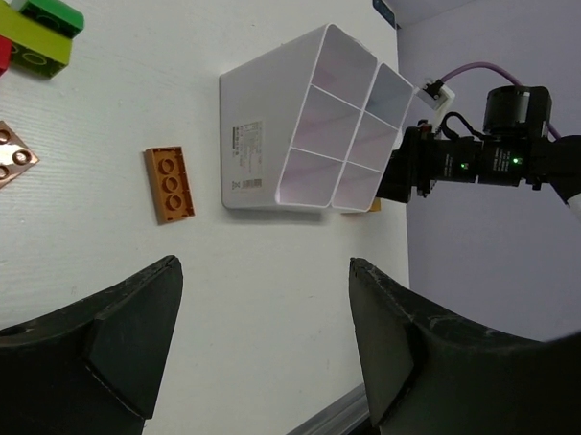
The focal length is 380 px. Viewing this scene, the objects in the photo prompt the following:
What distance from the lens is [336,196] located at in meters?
0.497

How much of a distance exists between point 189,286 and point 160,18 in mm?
246

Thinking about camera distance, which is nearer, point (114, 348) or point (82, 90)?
point (114, 348)

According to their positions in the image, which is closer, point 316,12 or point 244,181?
point 244,181

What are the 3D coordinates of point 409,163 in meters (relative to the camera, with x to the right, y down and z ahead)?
(0.156, -0.071, 0.498)

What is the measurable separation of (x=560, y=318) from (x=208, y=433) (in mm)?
636

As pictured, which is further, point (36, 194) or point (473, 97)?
point (473, 97)

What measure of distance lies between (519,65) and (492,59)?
0.163ft

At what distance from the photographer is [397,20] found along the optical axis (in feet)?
2.695

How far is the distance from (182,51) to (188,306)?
0.789 feet

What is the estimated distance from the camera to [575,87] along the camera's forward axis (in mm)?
663

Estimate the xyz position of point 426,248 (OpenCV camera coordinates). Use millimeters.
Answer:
(287, 66, 806)

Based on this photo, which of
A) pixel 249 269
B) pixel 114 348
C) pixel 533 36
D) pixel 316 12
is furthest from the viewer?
pixel 533 36

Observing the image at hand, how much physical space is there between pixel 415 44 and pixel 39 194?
0.814 meters

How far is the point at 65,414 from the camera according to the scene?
0.067 meters

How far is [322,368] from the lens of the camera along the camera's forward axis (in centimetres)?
50.9

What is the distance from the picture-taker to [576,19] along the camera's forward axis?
0.665 m

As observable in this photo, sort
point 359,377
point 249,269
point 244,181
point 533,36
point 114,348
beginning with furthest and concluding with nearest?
point 533,36 > point 359,377 > point 249,269 > point 244,181 > point 114,348

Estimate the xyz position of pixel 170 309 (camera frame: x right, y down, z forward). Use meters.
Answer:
(-0.043, 0.033, 0.131)

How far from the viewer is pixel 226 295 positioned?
1.253 ft

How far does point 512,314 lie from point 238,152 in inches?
24.72

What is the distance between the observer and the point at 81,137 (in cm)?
27.6

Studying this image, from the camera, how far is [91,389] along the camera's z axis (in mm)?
76
